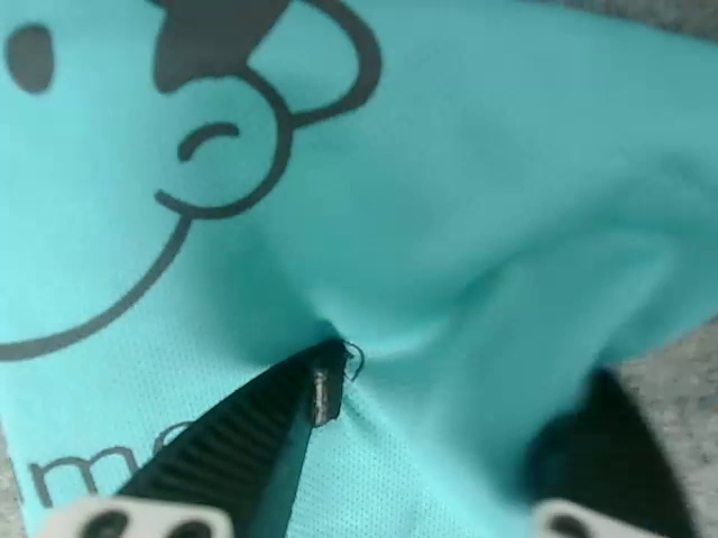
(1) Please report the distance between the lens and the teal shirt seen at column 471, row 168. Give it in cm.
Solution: ~10.6 centimeters
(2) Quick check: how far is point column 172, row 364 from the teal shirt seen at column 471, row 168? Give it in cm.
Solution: ~8.3 centimeters
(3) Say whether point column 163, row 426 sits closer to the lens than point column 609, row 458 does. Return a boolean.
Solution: false
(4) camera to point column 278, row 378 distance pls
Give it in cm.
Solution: ~11.0 centimeters
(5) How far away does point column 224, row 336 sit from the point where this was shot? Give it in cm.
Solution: ~12.0 centimeters
